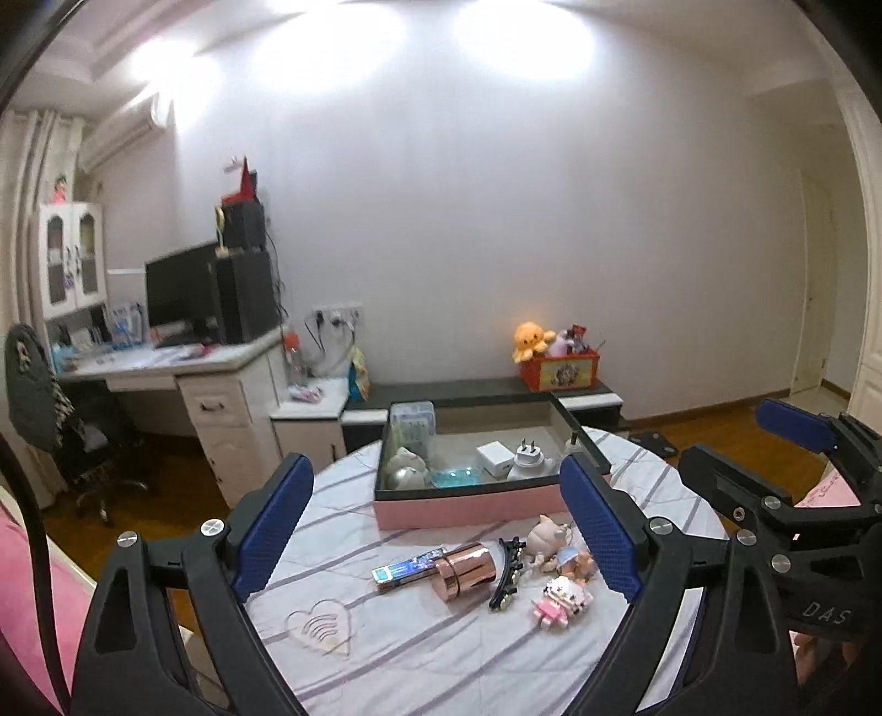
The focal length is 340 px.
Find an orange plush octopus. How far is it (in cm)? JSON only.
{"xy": [531, 341], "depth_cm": 137.0}
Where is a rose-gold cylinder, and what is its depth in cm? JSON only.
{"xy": [467, 568], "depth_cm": 25.2}
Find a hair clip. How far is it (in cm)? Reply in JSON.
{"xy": [506, 590], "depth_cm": 24.8}
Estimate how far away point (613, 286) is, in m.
1.467
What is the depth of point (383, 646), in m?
0.203
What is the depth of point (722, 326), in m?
1.536
